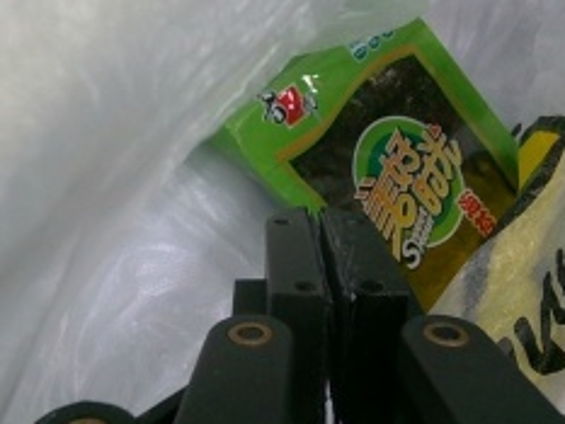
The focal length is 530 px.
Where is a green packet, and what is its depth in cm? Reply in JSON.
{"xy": [369, 134], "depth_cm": 19.8}
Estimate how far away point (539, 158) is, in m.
0.234
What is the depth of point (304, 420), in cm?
8.0
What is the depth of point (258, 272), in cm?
18.7
